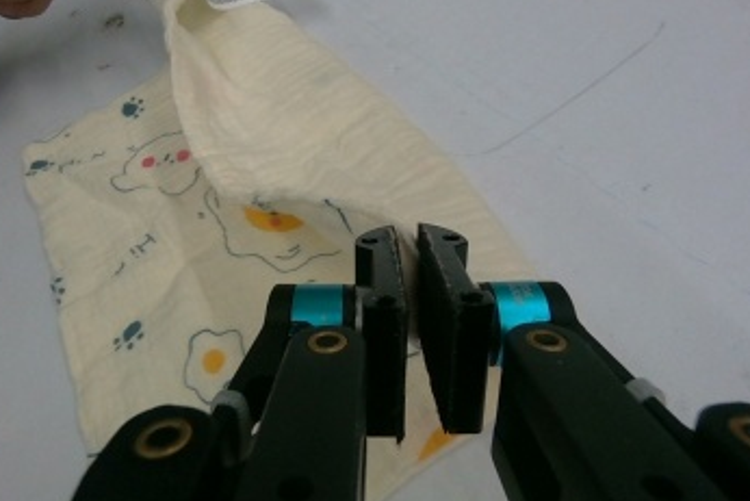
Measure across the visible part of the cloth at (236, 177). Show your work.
Real size ≈ 19.7 cm
Endpoints: (47, 255), (399, 112)
Apparent size = sqrt((399 - 47)^2 + (255 - 112)^2) = 380 px
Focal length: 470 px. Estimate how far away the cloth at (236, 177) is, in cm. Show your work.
Distance = focal length * real size / apparent size = 470 * 19.7 / 380 = 24.4 cm
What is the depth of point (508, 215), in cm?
19.6
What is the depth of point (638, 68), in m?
0.219
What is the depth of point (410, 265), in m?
0.109
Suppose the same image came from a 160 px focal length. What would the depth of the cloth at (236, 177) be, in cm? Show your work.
Distance = focal length * real size / apparent size = 160 * 19.7 / 380 = 8.3 cm
